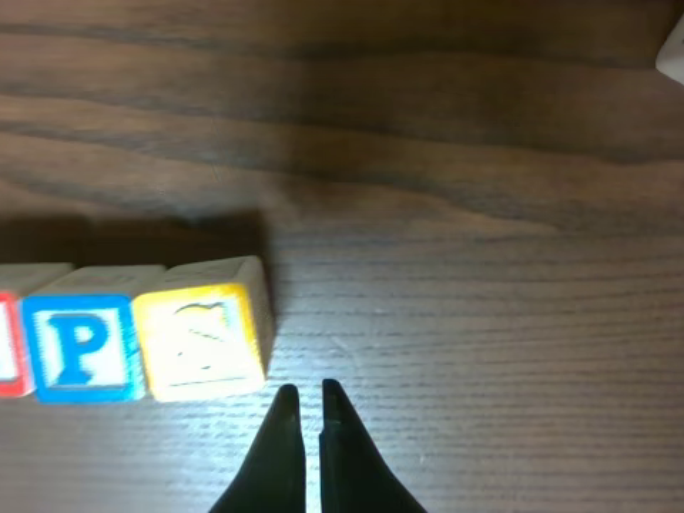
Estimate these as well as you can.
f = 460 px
Estimate the camera's range to the yellow-faced cube at (x=203, y=339).
[1] 0.114 m
[2] 0.074 m
[3] 0.177 m
Answer: [1]
the depth at the spot at (x=49, y=215)?
[1] 0.275 m
[2] 0.136 m
[3] 0.067 m
Answer: [2]
Where along the depth axis is the spot at (x=123, y=203), counting from the camera?
[1] 0.017 m
[2] 0.068 m
[3] 0.136 m
[4] 0.034 m
Answer: [3]
Measure how far the spot at (x=13, y=33) and the yellow-faced cube at (x=203, y=339) are from each other.
[1] 0.073 m
[2] 0.153 m
[3] 0.105 m
Answer: [3]
Give the depth of the spot at (x=653, y=148) relative to the camera.
[1] 0.141 m
[2] 0.457 m
[3] 0.825 m
[4] 0.254 m
Answer: [1]
Tell me the distance from the viewpoint to the spot at (x=13, y=33).
[1] 0.066 m
[2] 0.124 m
Answer: [2]
Assess if the spot at (x=67, y=408) is at a larger distance from the camera than the spot at (x=39, y=101).
[1] Yes
[2] No
Answer: [1]
What is the direct line distance between the spot at (x=67, y=408) and the spot at (x=49, y=215)?
[1] 0.067 m
[2] 0.099 m
Answer: [1]
